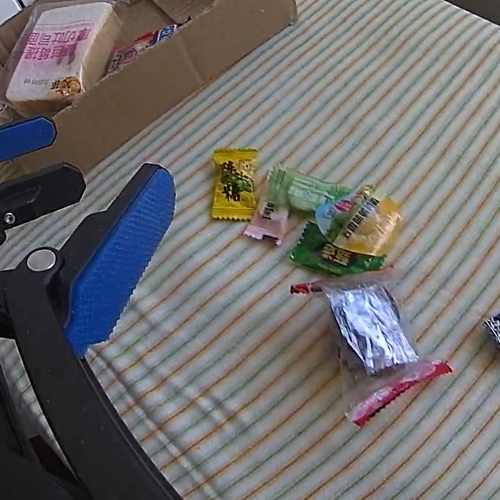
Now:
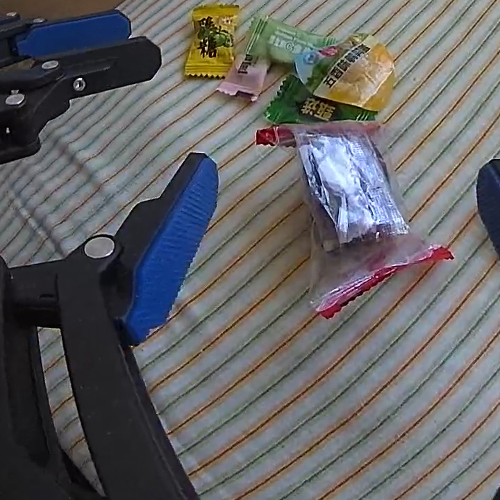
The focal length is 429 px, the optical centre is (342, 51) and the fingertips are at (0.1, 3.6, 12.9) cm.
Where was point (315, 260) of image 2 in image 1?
[343, 380]
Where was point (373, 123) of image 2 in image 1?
[384, 268]
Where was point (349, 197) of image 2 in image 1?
[372, 339]
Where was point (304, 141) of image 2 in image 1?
[334, 297]
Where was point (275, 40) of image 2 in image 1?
[294, 190]
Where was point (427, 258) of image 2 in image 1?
[431, 373]
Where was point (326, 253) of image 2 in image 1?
[353, 377]
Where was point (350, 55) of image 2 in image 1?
[363, 210]
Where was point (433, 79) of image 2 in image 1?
[433, 223]
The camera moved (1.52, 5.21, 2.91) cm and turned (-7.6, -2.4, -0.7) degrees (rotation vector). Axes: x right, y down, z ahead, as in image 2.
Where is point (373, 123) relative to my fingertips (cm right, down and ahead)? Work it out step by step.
Match in image 1: (384, 268)
Lens distortion: too large to triangulate
Depth by eye ≈ 16.4 cm
Right of the camera = (x − centre x) × depth ÷ focal length = (373 − 342) × 16.4 ÷ 429 = 1.2 cm
Down from the camera = (y − centre y) × depth ÷ focal length = (123 − 51) × 16.4 ÷ 429 = 2.8 cm
From the fingertips = (right, down, depth) − fingertips = (1.2, 2.8, 16.4) − (0.1, 3.6, 12.9) = (1.1, -0.8, 3.5) cm
Is that point where the fingertips would close? no
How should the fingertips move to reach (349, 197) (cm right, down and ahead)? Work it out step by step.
Match in image 1: (372, 339)
Lens distortion: too large to triangulate
Depth by eye ≈ 13.0 cm
Right of the camera ≈ 0.2 cm
Down from the camera ≈ 4.6 cm
From the fingertips = (right, down, depth) − fingertips = (0.2, 4.6, 13.0) − (0.1, 3.6, 12.9) = (0.1, 1.0, 0.1) cm
Is that point where the fingertips would close? yes
